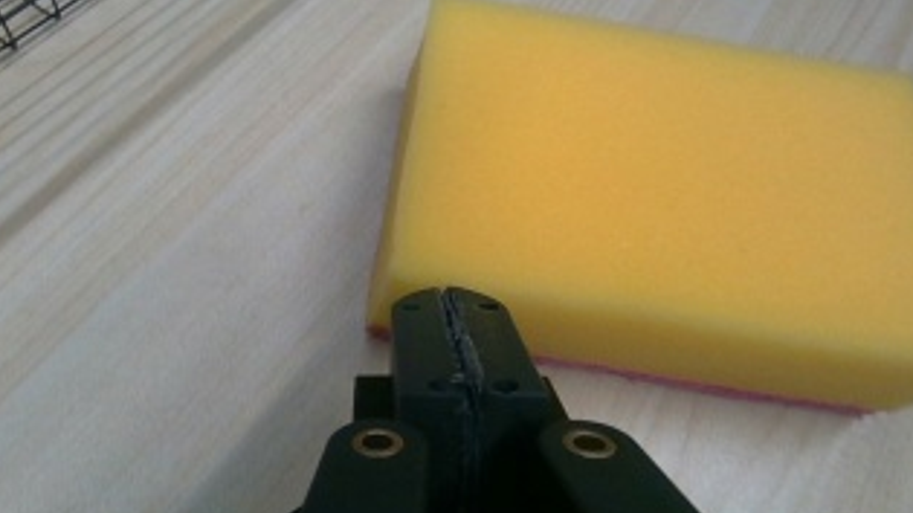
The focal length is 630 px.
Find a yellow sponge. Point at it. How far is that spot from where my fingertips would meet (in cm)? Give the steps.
Where the fingertips would meet: at (442, 340), depth ≈ 11.4 cm
Yellow sponge: at (685, 189), depth ≈ 12.2 cm
Forward = object depth - fingertip depth = 12.2 - 11.4 = 0.8 cm
Right of the fingertips ≈ 4.8 cm
Down from the fingertips ≈ -2.9 cm
Straight-line distance = √(forward² + right² + down²) = √(0.8² + 4.8² + (-2.9)²) = 5.7 cm
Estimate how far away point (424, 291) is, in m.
0.097
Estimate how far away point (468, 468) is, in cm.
7.7
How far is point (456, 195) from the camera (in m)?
0.118
